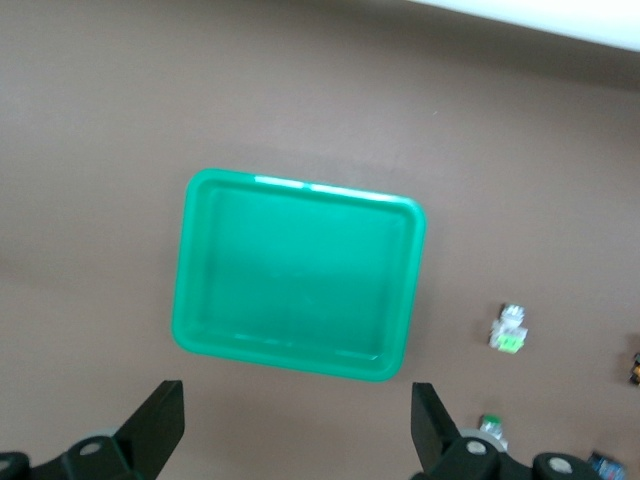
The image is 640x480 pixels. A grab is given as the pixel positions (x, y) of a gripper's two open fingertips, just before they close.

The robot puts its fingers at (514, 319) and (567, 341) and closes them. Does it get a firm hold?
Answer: No

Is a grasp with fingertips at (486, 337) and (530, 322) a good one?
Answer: Yes

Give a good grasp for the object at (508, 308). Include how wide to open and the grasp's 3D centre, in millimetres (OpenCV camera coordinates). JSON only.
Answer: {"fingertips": [[489, 322], [531, 333]], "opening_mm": 64, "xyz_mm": [276, 123, 566]}

